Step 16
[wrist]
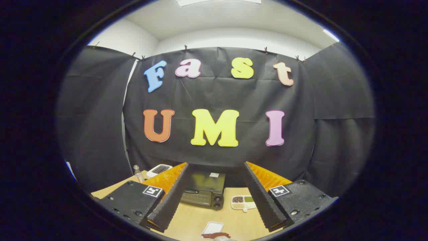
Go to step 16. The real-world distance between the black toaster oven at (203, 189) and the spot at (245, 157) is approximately 17 in.
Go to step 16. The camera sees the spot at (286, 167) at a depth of 27 in.
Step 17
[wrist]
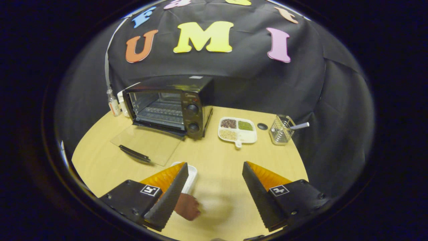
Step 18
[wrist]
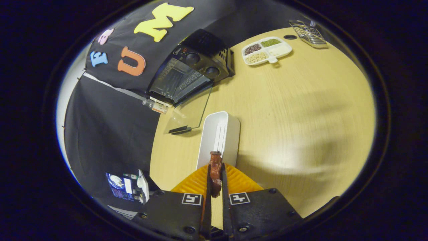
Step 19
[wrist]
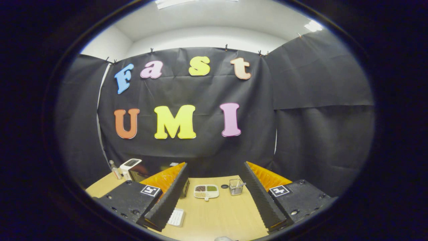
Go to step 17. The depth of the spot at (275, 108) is 27 in.
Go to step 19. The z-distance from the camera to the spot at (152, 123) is 31 in.
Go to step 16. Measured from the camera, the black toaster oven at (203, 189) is 16 in away.
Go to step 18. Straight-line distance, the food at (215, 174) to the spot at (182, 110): 17 in.
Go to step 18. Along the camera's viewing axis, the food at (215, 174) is 4 in out.
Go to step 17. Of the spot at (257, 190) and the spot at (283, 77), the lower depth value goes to the spot at (257, 190).
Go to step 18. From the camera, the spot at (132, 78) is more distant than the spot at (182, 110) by 7 in.
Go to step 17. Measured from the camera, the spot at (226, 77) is 23 in away.
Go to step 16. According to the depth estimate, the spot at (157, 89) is 33 in from the camera.
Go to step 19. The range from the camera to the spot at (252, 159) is 35 in.
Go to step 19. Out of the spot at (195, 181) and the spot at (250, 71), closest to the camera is the spot at (195, 181).
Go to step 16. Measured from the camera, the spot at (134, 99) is 33 in away.
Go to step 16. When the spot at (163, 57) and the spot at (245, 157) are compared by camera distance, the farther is the spot at (163, 57).
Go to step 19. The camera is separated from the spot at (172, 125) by 32 in.
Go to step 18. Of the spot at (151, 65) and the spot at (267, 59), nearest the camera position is the spot at (267, 59).
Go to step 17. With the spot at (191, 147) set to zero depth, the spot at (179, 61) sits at 7 in.
